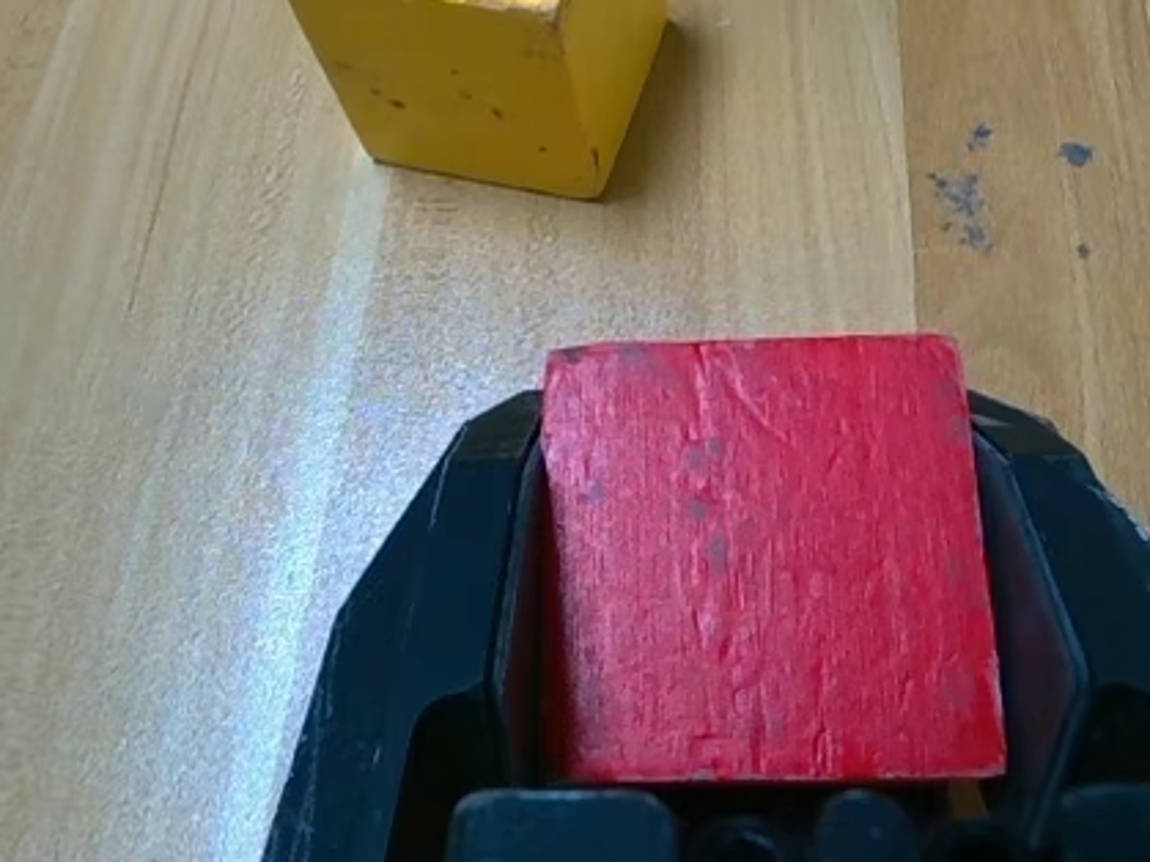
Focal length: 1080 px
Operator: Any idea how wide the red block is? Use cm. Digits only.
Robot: 3.9
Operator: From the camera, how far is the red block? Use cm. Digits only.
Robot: 9.6
